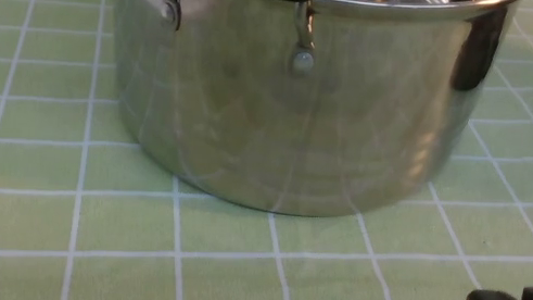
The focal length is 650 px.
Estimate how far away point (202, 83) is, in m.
0.292
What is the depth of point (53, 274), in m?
0.298
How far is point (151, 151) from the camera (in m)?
0.356
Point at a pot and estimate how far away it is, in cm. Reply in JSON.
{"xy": [317, 87], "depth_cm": 28.0}
